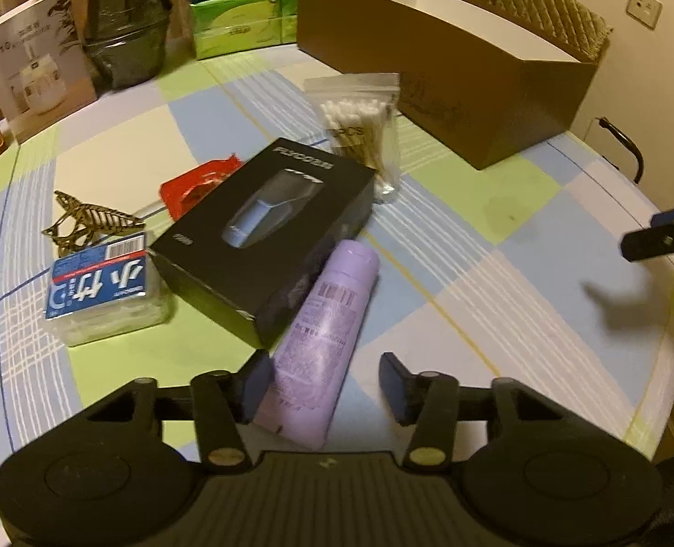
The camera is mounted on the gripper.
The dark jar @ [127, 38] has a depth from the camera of 29.1 cm.
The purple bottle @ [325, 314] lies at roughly 17.0 cm from the camera.
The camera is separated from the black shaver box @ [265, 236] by 17.4 cm.
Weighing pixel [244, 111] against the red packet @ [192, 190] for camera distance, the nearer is the red packet @ [192, 190].
